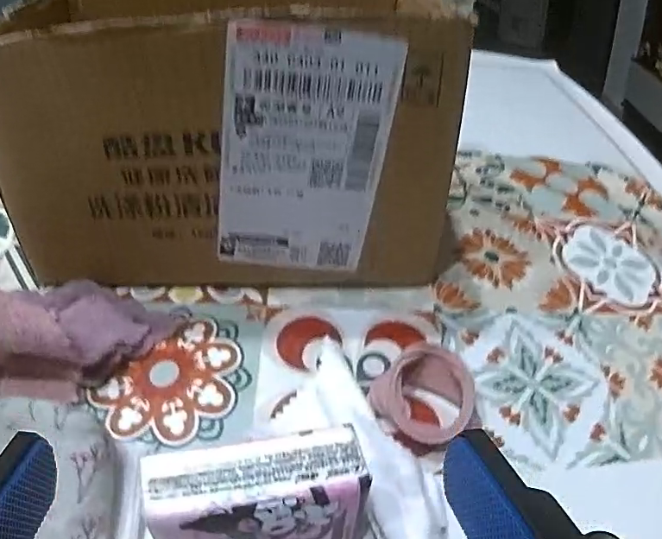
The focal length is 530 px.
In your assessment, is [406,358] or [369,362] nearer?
[406,358]

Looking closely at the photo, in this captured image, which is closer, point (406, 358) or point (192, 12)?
point (406, 358)

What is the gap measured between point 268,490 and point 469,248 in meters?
0.223

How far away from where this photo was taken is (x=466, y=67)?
0.703ft

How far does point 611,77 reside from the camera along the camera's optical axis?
240.5 cm

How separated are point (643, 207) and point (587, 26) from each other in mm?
2916

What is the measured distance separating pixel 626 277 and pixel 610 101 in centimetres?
263.1

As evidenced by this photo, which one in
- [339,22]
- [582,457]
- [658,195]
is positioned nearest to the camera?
[339,22]

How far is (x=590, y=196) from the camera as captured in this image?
39.3cm

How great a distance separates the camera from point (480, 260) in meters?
0.321

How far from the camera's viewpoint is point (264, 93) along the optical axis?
215 mm

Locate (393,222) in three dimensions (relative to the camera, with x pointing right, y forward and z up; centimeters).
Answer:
(3.1, 26.5, 2.3)

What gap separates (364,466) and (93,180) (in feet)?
0.589

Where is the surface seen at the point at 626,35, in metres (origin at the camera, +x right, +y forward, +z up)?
(1.522, 2.192, 1.153)

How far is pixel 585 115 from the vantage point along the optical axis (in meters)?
0.529

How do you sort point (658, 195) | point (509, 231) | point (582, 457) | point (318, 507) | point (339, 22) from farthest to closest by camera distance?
point (658, 195)
point (509, 231)
point (582, 457)
point (339, 22)
point (318, 507)

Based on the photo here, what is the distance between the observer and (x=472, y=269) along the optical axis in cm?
31.4

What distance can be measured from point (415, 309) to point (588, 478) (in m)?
0.128

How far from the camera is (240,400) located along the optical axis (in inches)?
9.22

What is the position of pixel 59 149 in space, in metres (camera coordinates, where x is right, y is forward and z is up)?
(-0.125, 0.222, 0.058)

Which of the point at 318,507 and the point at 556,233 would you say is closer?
the point at 318,507

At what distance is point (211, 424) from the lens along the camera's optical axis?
22.3 cm

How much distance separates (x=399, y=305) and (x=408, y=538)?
0.447 feet
